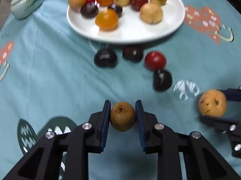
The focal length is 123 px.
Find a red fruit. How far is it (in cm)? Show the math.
Location: (155, 60)
Endpoints: (144, 62), (166, 59)
Apparent span = sqrt((166 - 144)**2 + (62 - 59)**2) = 22 px
Actual span ~ 3.2 cm
Depth = focal length * actual span / apparent span = 123 * 3.2 / 22 = 17.9 cm
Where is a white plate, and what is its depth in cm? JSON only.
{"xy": [134, 31], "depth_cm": 21.7}
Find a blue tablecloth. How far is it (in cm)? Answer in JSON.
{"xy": [46, 73], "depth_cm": 19.4}
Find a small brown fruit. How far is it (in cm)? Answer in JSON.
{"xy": [122, 116], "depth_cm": 10.4}
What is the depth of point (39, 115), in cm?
15.8
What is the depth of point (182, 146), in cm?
6.3
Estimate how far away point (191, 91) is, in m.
0.169
